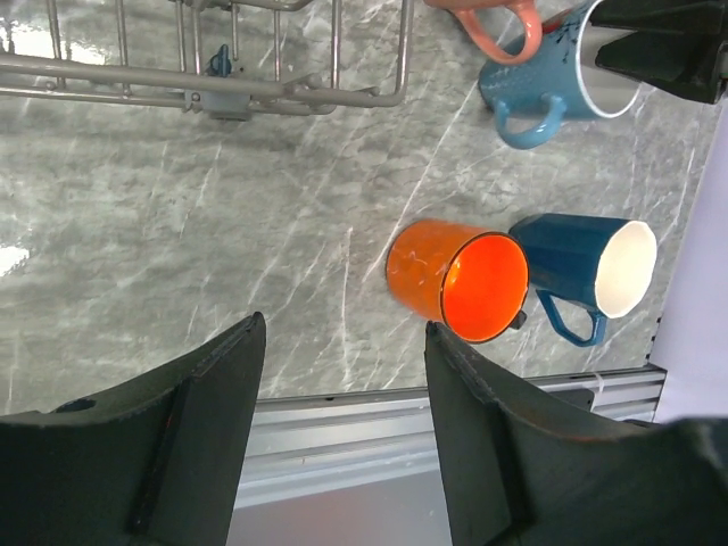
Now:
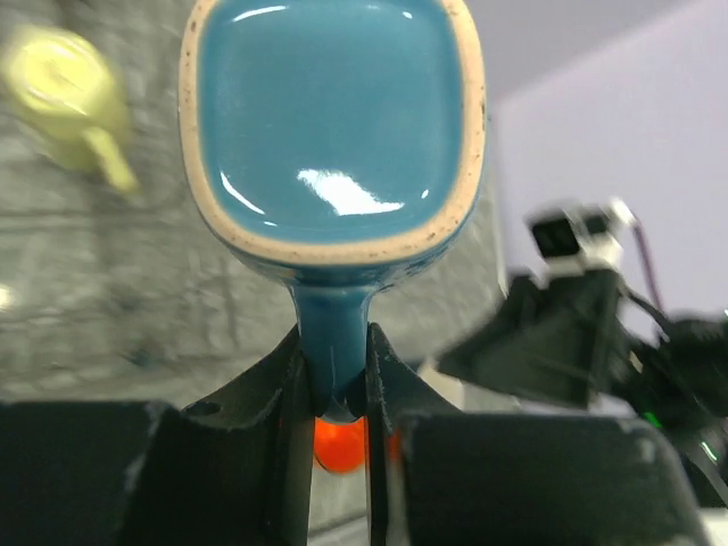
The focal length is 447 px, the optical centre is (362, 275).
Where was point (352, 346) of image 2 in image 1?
moved
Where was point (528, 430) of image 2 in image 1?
on the gripper
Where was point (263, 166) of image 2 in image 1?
out of view
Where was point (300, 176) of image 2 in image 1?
out of view
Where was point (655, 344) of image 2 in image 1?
out of view
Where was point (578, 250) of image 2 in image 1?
out of view
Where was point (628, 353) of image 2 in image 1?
out of view
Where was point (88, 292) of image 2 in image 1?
out of view
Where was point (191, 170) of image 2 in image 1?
moved
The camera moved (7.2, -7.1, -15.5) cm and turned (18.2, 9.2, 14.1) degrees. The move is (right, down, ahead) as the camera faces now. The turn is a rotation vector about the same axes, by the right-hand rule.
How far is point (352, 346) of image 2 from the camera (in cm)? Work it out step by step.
Match in image 1: it moved, so can't triangulate
Estimated depth ≈ 10.7 cm
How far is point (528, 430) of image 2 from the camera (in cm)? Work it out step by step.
Match in image 1: it moves with the camera, so can't triangulate
Estimated depth ≈ 3.4 cm
